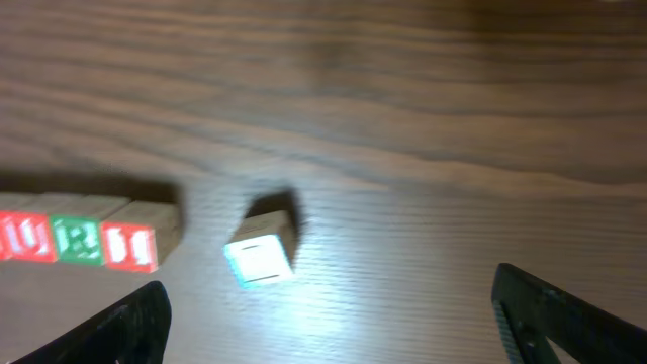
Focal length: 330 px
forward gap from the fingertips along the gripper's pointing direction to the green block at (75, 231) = 0.082 metres
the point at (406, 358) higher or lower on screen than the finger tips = Lower
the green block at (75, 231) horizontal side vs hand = Left
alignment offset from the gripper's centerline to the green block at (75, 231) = 0.139 metres to the left, 0.031 metres down
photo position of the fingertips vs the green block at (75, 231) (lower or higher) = Lower
